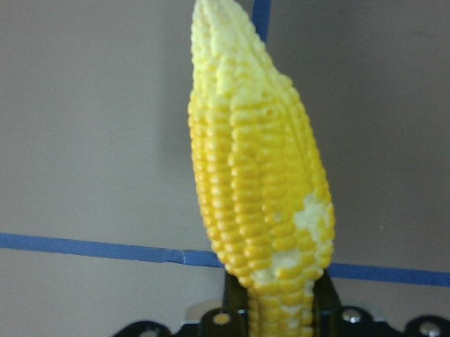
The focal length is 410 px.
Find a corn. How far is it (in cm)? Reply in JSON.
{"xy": [260, 176], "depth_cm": 11.7}
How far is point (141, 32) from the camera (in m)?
0.238
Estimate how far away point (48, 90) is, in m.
0.242
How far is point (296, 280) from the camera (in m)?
0.119
